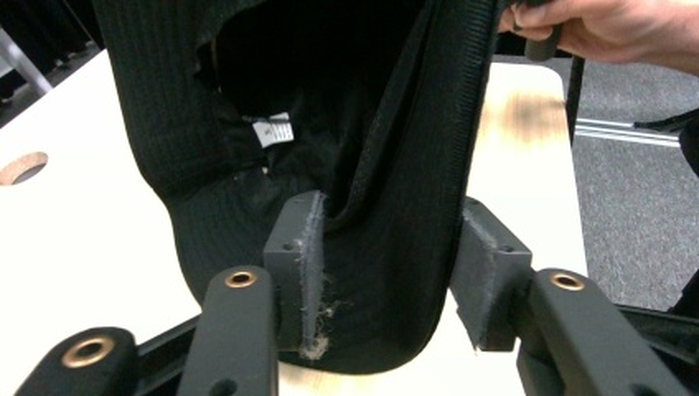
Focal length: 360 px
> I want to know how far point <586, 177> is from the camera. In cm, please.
112.4 cm
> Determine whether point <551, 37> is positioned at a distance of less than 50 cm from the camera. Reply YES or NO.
YES
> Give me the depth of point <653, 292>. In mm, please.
880 mm
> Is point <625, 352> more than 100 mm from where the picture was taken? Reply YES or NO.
NO
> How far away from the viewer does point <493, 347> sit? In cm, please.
7.8 cm
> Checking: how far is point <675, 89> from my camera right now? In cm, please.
136.8 cm
